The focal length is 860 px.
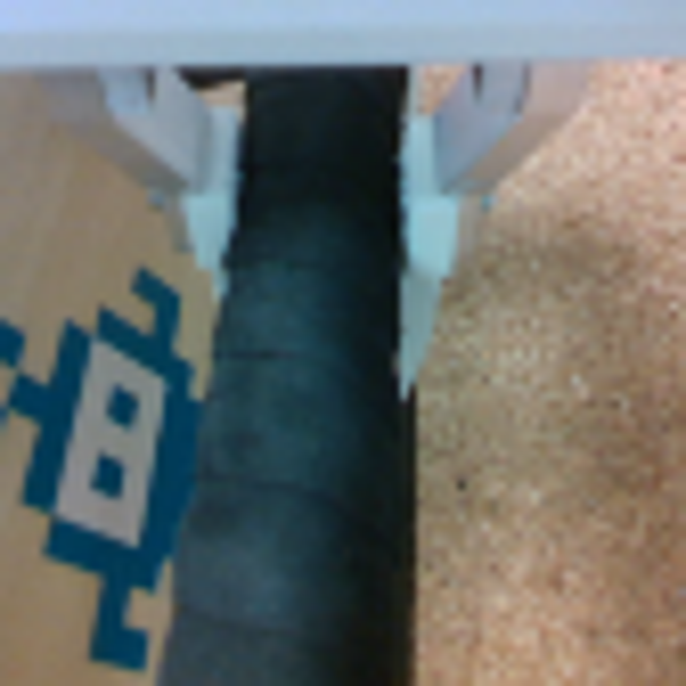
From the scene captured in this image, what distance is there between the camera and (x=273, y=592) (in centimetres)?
11.6

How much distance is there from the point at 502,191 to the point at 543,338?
6.5cm

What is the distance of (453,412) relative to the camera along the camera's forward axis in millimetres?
288

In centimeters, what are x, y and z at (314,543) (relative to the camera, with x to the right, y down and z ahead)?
(-0.5, 2.8, 12.0)

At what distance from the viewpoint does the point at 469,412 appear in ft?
0.934

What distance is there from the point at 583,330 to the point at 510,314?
0.027 m

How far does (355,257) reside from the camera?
0.486 ft

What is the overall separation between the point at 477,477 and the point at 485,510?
0.44 inches

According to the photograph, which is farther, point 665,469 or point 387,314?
point 665,469

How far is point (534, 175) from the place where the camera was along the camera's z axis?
0.314 m

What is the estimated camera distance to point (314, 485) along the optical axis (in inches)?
4.88

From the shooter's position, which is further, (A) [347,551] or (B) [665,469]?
(B) [665,469]

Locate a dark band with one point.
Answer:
[306,453]

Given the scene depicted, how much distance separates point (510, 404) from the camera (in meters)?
0.279

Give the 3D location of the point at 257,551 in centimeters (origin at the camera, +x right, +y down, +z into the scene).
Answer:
(-1.3, 2.9, 11.9)

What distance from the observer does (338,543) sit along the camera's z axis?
0.397 feet

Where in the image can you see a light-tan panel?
(126, 249)

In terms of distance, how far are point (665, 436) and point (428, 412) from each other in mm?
77

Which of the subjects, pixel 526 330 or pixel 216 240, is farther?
pixel 526 330
